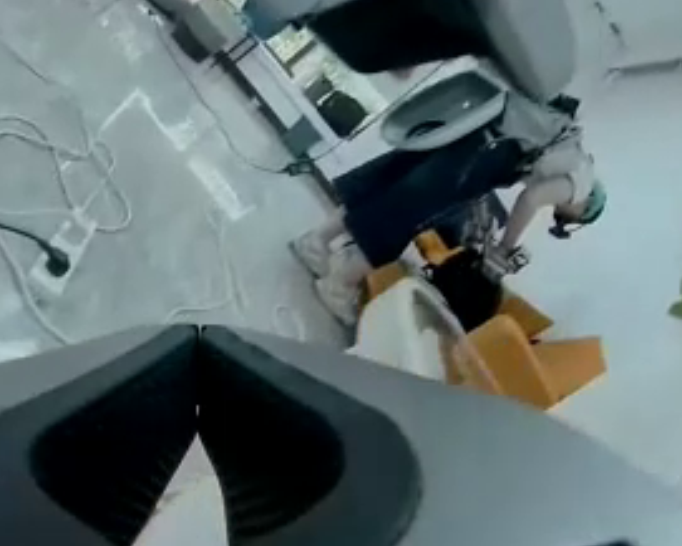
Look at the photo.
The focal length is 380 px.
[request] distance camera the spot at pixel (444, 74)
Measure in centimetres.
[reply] 320.7
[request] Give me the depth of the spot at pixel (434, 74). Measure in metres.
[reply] 3.217
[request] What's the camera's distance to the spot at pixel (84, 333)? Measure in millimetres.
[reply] 508
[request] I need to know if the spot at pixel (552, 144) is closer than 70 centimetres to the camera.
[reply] No.
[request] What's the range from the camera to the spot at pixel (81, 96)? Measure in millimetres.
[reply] 748
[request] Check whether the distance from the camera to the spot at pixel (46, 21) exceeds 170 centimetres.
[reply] No.
